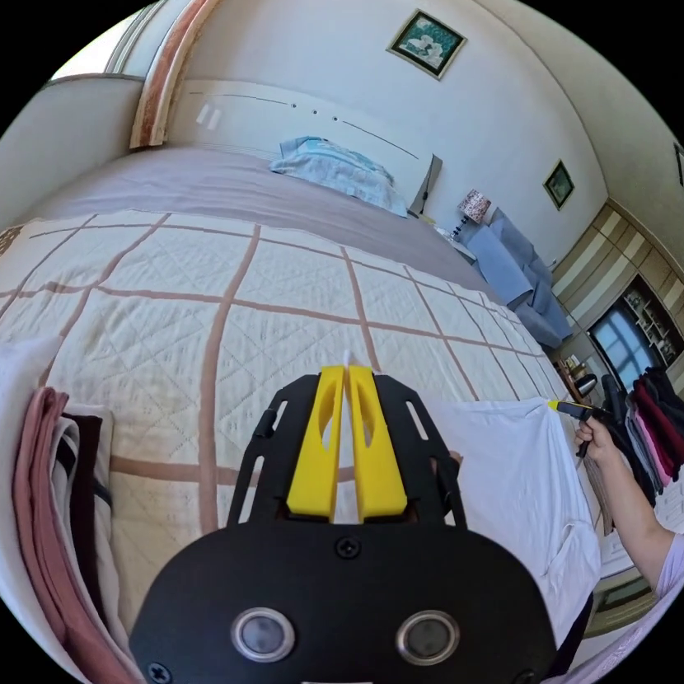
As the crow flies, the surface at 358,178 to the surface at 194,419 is 59 inches.
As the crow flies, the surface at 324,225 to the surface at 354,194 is 31 inches.
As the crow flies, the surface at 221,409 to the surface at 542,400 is 32 inches.
